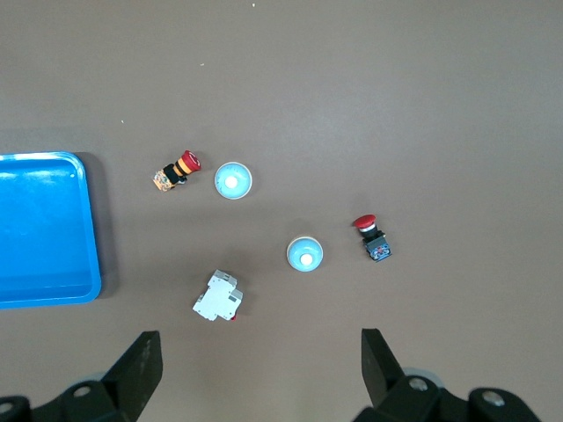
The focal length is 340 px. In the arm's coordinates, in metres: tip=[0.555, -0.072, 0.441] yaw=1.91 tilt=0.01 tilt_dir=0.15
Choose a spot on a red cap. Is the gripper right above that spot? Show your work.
Red cap: pixel (190, 160)
Spot straight below the gripper: (275, 213)
Gap right in the image ≈ -0.138 m
Gap up in the image ≈ 0.094 m
Image right, in the arm's axes = (cos(yaw), sin(yaw)) = (cos(1.91), sin(1.91)) = (-0.333, 0.943)
Image up, in the arm's axes = (-sin(yaw), cos(yaw)) = (-0.943, -0.333)
Move = gap right · image right + gap up · image up = -0.138 · (-0.333, 0.943) + 0.094 · (-0.943, -0.333) = (-0.043, -0.161) m
Goal = tip + move = (0.555, -0.072) + (-0.043, -0.161) = (0.512, -0.233) m
Length of the move = √((-0.043)² + (-0.161)²) = 0.167 m
Lined up (within 0.02 m)? 0.167 ≥ 0.02, so no
